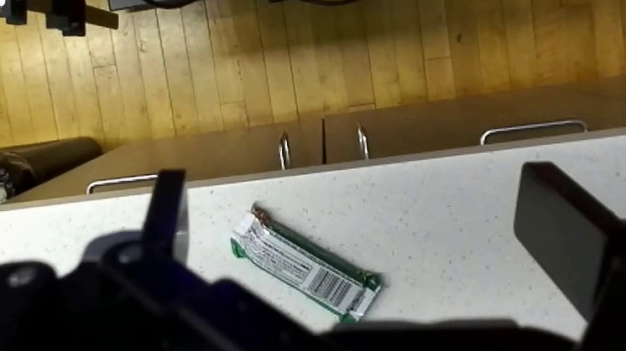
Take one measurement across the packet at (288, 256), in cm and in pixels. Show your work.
Physical span ≈ 13.6 cm
Edge pixels: (237, 227), (373, 305)
Apparent span = √((373 − 237)² + (305 − 227)²) = 157 px
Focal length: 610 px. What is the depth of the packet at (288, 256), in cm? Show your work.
Distance from the camera = focal length × physical span / apparent span = 610 × 13.6 / 157 = 52.8 cm
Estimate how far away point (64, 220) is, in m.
0.580
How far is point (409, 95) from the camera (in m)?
1.364
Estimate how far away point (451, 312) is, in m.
0.541
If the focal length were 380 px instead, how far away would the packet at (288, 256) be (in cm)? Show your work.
Distance from the camera = focal length × physical span / apparent span = 380 × 13.6 / 157 = 32.9 cm
